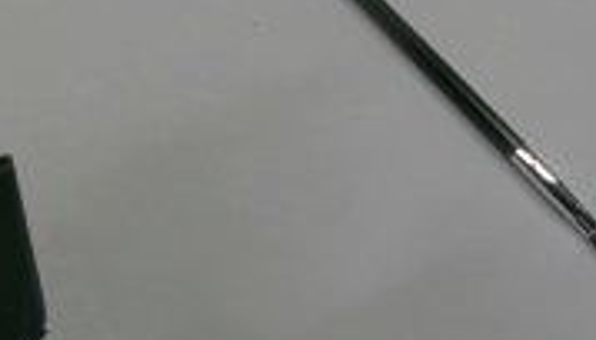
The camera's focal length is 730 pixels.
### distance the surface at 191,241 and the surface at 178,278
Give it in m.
0.010

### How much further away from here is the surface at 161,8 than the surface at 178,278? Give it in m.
0.050

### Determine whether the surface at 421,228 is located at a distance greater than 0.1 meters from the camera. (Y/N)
Y

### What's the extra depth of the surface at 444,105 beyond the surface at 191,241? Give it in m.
0.028

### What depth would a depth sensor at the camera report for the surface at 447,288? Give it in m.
0.175

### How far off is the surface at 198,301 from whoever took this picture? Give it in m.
0.171

